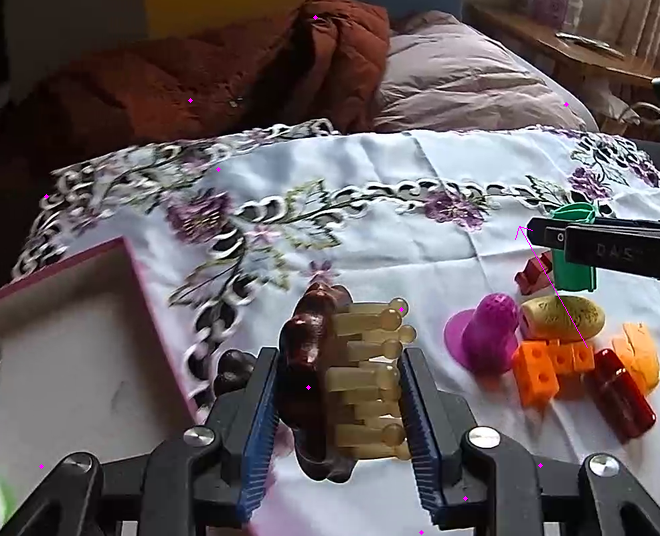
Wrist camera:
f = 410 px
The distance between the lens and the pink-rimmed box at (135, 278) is 10.4 inches.
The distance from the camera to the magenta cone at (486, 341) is 10.0 inches.
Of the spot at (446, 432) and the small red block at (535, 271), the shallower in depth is the spot at (446, 432).
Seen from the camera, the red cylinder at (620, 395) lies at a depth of 8.8 inches.
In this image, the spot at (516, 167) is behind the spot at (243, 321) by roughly 6.4 inches.
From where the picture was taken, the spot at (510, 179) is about 16.4 inches away.
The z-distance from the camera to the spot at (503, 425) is 9.0 inches.
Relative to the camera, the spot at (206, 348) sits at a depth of 10.3 inches.
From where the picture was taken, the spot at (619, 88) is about 35.5 inches away.
